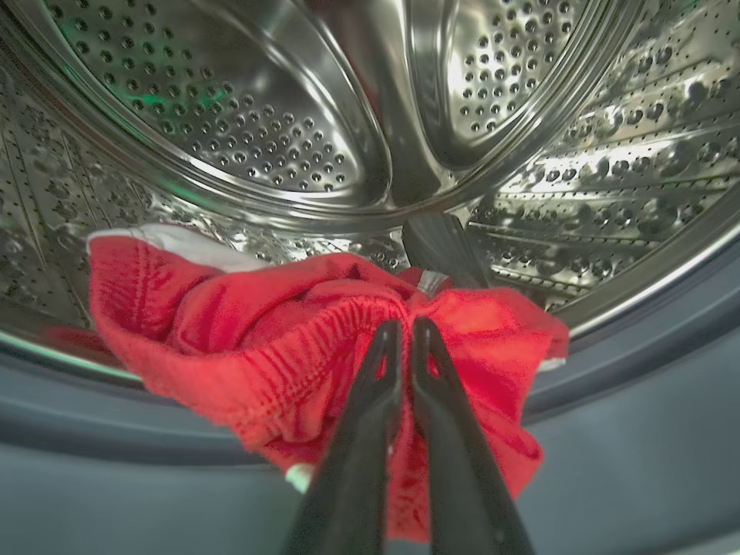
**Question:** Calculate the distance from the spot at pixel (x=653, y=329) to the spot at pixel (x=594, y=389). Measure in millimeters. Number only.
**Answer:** 33

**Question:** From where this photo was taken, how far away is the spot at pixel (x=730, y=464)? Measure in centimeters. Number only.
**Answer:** 10

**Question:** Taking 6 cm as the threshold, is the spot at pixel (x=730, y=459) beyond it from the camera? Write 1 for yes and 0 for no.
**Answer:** 1

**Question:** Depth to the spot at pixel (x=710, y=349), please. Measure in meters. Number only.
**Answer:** 0.12

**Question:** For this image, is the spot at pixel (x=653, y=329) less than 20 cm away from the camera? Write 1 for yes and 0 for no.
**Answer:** 1

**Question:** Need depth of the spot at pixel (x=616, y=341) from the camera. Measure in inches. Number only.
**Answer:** 6

